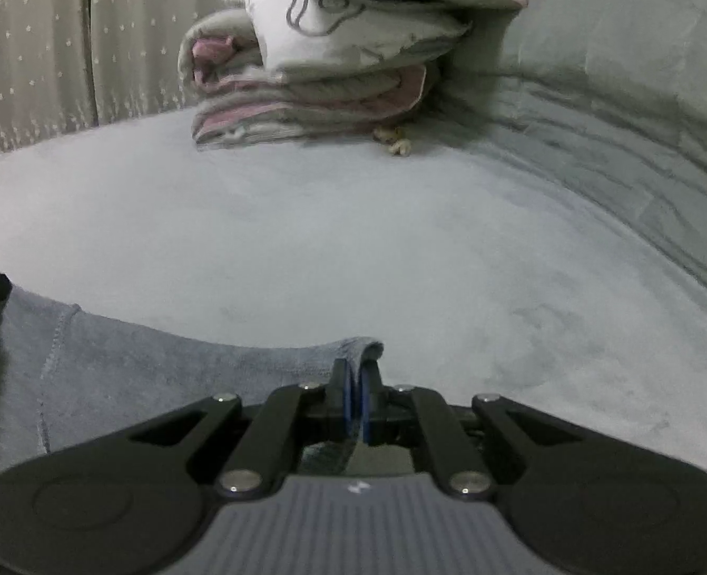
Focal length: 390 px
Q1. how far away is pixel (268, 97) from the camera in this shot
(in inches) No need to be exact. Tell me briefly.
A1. The depth of pixel (268, 97) is 26 inches.

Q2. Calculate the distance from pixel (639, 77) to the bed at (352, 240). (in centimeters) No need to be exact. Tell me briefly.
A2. Measured in 3D, the distance from pixel (639, 77) to the bed at (352, 240) is 37 centimeters.

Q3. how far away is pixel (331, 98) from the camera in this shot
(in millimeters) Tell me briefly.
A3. The camera sees pixel (331, 98) at a depth of 662 millimeters.

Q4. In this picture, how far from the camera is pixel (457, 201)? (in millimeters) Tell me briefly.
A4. From the viewpoint of this photo, pixel (457, 201) is 397 millimeters away.

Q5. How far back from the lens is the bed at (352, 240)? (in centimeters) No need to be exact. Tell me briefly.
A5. The bed at (352, 240) is at a depth of 34 centimeters.

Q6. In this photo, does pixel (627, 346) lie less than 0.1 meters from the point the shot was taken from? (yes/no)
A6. No.

